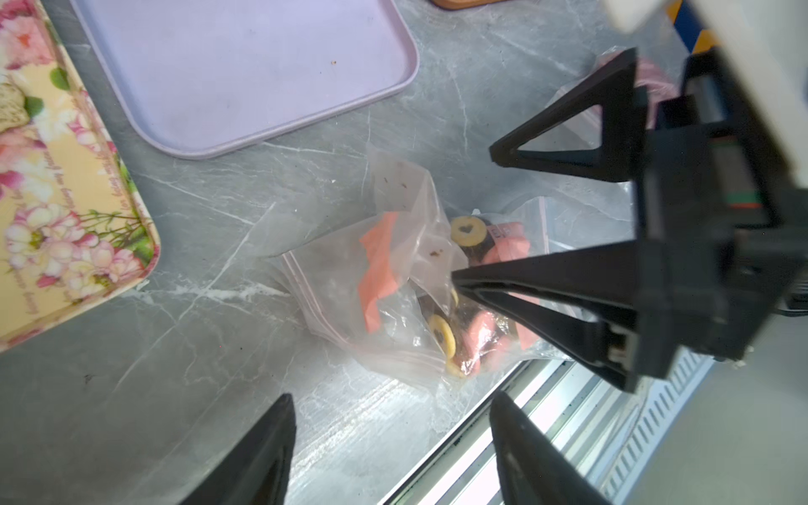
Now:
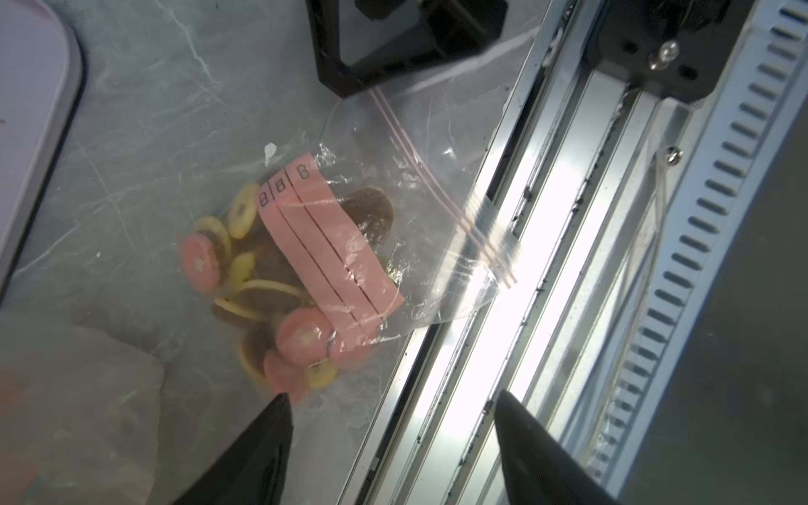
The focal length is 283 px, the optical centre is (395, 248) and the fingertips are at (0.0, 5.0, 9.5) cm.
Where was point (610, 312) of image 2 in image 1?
[604, 442]
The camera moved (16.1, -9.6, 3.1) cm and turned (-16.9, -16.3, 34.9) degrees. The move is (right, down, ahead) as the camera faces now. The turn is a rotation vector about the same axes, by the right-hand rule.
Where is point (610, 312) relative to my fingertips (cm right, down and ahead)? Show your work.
Same point in image 1: (604, 442)
Lens distortion: small
Corrected for the turn = (604, 442) rotated by (16.9, 16.3, -34.9) degrees = (810, 177)
Shift in x = 810 - 610 = 200 px
Pixels from centre = 810 - 395 = 415 px
Depth = (focal length * move right - pixels from centre * move ahead) / shift = (283 * 16.1 - 415 * 3.1) / 200 = (4556.3 - 1286.5) / 200 = 3269.8 / 200 = 16.3 cm
Right of the camera: about 12.4 cm
Down from the camera: about 3.5 cm
Offset = (right, down, depth) - fingertips = (12.4, 3.5, 16.3) - (0.0, 5.0, 9.5) = (12.4, -1.5, 6.8) cm
If I closed now, would that point be between the fingertips? no
